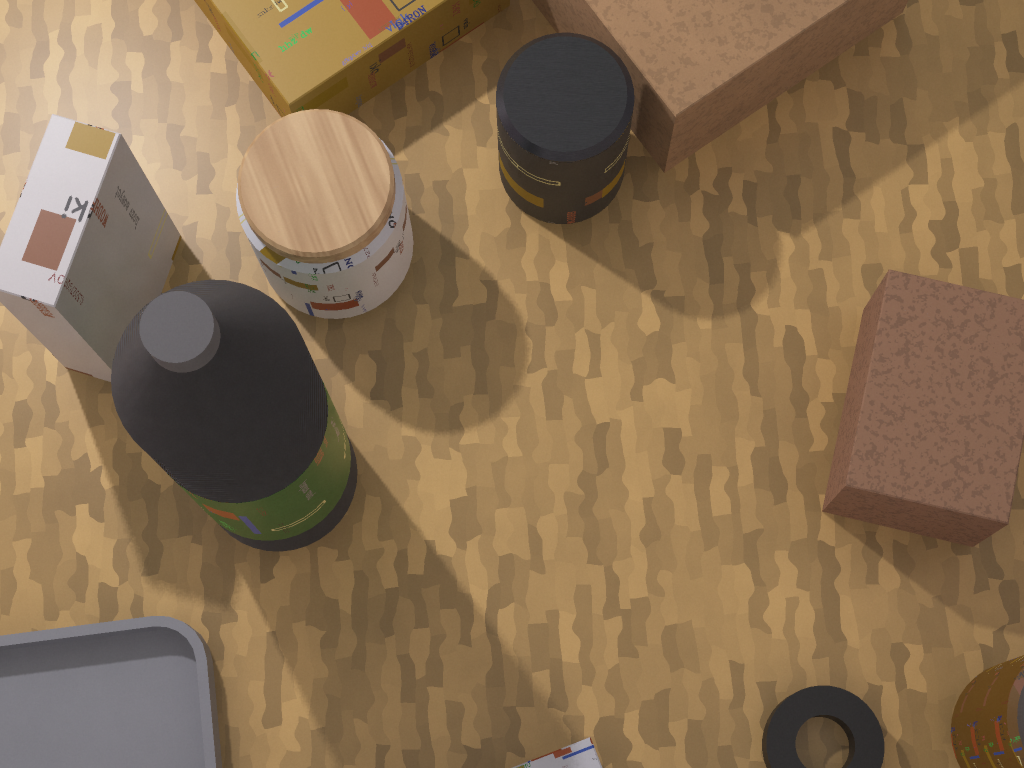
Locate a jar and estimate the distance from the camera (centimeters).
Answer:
[325, 213], 95.2 centimeters

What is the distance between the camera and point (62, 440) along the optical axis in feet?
3.412

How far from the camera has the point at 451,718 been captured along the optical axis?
1.000 meters

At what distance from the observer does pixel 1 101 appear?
1090 mm

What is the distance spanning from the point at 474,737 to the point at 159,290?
31.3 cm

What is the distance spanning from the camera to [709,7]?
1.004 m

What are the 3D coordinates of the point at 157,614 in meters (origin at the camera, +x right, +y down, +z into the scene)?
(-0.197, 0.128, 1.016)

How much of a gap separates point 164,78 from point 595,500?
0.362m

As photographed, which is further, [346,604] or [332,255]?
[346,604]

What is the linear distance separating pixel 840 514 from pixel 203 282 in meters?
0.400

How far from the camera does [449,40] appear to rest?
1087 mm

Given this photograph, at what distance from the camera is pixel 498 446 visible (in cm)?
103.6

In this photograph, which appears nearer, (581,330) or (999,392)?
(999,392)

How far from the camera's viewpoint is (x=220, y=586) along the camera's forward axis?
3.343 feet

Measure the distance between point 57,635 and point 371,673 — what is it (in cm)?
17.2

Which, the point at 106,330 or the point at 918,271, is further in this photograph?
the point at 918,271

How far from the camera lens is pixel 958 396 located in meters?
0.959

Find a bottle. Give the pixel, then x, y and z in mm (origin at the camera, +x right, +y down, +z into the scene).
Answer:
[236, 413], at (-117, 13, 776)

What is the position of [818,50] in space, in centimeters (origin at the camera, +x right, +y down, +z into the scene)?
(17.7, -19.3, 105.3)
